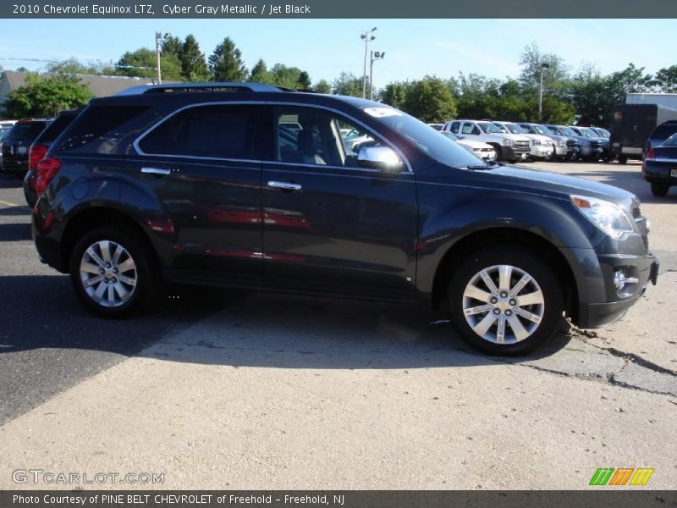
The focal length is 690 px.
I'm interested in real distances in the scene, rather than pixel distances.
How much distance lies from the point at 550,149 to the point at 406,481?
30.5 meters

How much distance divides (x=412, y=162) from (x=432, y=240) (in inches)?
23.9

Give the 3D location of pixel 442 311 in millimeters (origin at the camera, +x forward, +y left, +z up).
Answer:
(6105, -916, -505)

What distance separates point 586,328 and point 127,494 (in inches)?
130

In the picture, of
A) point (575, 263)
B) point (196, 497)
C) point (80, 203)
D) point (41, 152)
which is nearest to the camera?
point (196, 497)

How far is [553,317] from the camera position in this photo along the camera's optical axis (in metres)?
4.85

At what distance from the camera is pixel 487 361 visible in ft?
16.2

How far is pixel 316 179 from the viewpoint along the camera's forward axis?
17.3 feet

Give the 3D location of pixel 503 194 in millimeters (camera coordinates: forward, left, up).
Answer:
(4902, -1167, 423)

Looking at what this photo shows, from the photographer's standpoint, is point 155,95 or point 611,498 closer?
point 611,498

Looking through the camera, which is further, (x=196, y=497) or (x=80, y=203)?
(x=80, y=203)

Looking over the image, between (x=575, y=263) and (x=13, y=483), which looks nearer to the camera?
(x=13, y=483)

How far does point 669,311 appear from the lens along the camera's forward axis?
6266 millimetres

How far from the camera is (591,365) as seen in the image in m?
4.85

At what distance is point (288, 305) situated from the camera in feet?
21.2

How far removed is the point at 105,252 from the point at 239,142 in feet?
4.89

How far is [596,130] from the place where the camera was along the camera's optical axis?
37.5m

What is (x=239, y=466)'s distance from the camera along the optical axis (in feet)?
11.3

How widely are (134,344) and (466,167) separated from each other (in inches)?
113

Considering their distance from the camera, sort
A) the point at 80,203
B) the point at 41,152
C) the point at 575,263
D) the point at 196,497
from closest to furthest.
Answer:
the point at 196,497 → the point at 575,263 → the point at 80,203 → the point at 41,152

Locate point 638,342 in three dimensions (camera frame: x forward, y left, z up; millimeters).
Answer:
(5348, -2321, -684)

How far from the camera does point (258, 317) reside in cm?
604

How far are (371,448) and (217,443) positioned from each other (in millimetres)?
814
